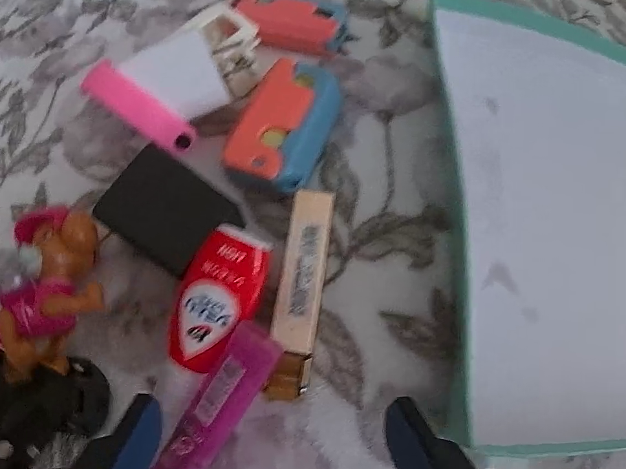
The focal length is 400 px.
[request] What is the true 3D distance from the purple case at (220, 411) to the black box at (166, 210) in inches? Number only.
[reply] 3.1
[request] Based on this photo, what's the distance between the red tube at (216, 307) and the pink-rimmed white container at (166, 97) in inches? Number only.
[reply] 3.7
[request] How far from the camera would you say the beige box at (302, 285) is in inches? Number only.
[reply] 5.6
